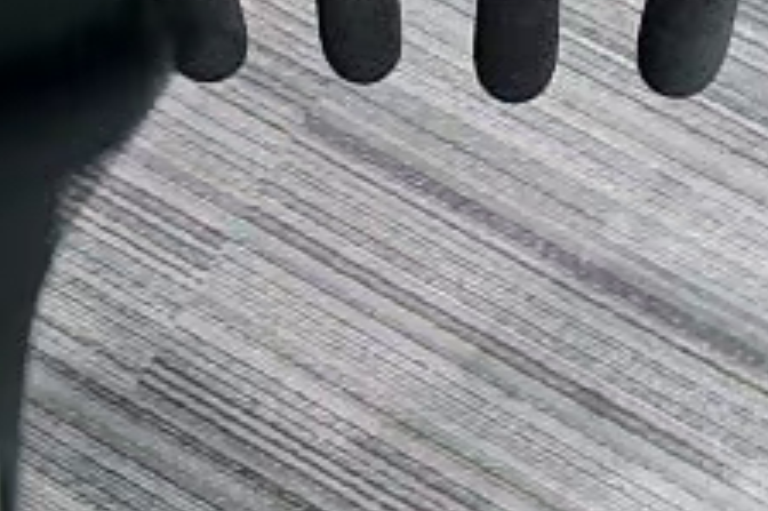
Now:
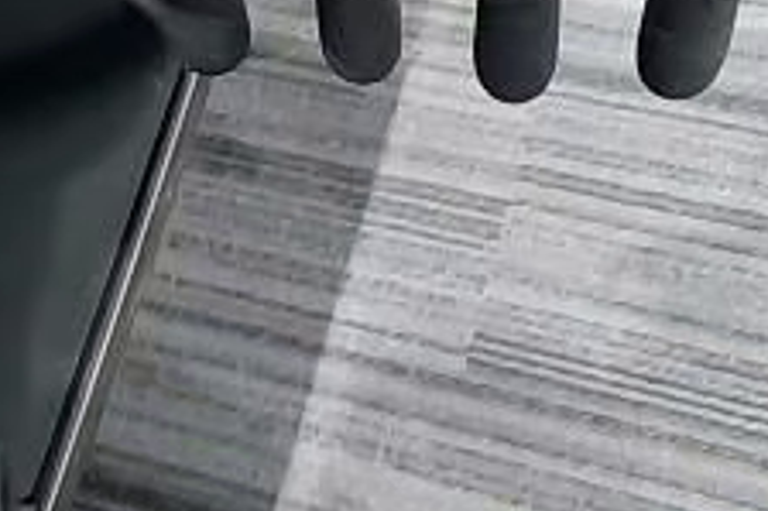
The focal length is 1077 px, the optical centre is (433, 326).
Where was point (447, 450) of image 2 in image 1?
[91, 465]
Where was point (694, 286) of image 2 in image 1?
[375, 368]
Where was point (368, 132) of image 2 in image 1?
hidden
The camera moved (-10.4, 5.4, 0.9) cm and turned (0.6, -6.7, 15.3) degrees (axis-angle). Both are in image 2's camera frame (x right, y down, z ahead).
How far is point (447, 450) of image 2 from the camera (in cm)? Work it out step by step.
Same point in image 1: (91, 465)
Lens distortion: small
With the camera's turn undone = (91, 465) rotated by (-0.6, 6.7, -15.3) degrees = (272, 539)
Parallax in x = 272 − 447 = -175 px
Pixels from centre = 272 − 433 = -161 px
Depth = (focal length × move right − pixels from centre × move ahead) ÷ parallax = (1077 × (-10.4) − (-161) × 0.9) ÷ (-175) = (-11200.8 − (-144.9)) ÷ (-175) = -11055.9 ÷ (-175) = 63.2 cm
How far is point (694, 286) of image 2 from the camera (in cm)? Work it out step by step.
Same point in image 1: (375, 368)
Lens distortion: small
With the camera's turn undone = (375, 368) rotated by (-0.6, 6.7, -15.3) degrees = (514, 376)
Parallax in x = 514 − 694 = -180 px
Pixels from centre = 514 − 433 = 81 px
Depth = (focal length × move right − pixels from centre × move ahead) ÷ parallax = (1077 × (-10.4) − 81 × 0.9) ÷ (-180) = (-11200.8 − 72.9) ÷ (-180) = -11273.7 ÷ (-180) = 62.6 cm
